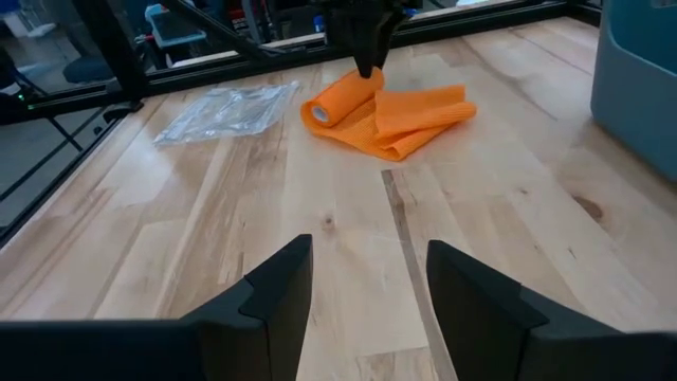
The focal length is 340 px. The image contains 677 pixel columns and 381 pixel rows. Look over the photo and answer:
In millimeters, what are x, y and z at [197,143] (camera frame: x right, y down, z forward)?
(-175, -59, 417)

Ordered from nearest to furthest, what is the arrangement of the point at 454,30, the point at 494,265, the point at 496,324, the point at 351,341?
the point at 496,324 → the point at 351,341 → the point at 494,265 → the point at 454,30

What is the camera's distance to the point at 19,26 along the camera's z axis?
10.142 ft

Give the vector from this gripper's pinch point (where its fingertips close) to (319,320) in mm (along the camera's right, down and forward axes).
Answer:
(-23, 59, 99)

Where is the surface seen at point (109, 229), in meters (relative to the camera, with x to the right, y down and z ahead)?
(-0.213, 0.034, 0.313)

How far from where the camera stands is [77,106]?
578 millimetres

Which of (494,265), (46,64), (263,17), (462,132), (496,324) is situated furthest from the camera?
(46,64)

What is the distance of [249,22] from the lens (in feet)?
7.425

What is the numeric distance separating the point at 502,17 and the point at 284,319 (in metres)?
0.632

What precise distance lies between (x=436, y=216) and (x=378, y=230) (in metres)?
0.045

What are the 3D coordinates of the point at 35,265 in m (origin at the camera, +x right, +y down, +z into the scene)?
(-0.262, 0.063, 0.291)

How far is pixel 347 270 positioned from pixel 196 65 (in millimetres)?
532

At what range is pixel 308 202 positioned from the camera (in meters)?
0.296

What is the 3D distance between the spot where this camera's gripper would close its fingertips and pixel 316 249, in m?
0.149

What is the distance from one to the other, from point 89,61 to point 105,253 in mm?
2760

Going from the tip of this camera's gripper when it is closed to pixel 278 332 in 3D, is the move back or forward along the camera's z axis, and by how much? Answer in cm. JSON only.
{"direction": "back", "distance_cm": 4.3}

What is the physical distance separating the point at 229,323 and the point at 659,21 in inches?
16.45

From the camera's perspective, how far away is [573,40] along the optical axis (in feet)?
1.531

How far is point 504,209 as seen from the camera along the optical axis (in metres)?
0.253

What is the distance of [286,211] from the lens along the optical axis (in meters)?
0.292

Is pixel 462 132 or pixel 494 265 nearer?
pixel 494 265

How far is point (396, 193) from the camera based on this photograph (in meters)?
0.287

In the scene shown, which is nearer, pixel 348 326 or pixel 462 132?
pixel 348 326

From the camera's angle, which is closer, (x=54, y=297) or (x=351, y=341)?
(x=351, y=341)

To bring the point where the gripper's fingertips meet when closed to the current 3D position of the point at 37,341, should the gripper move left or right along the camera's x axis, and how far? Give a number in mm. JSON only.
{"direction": "left", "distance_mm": 41}

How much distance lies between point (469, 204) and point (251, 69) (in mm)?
443

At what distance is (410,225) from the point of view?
25.6 cm
